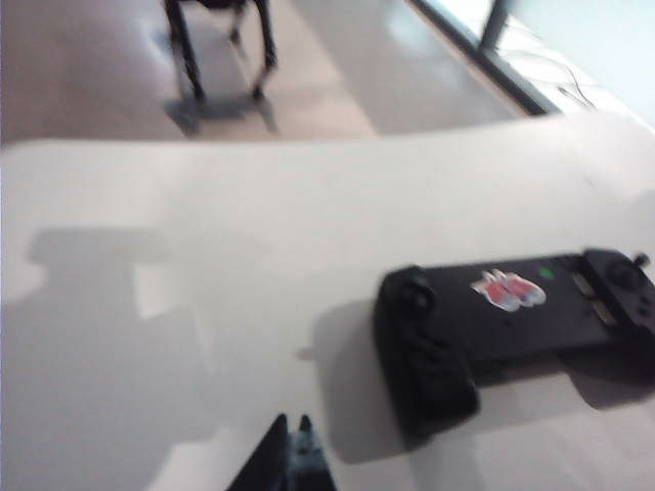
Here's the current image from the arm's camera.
Measured left/right from the fingertips, the reddish sticker at (510, 292) sits thirteen centimetres right.
Along the tool axis, the reddish sticker at (510, 292) sits beyond the tool tip by twenty-one centimetres.
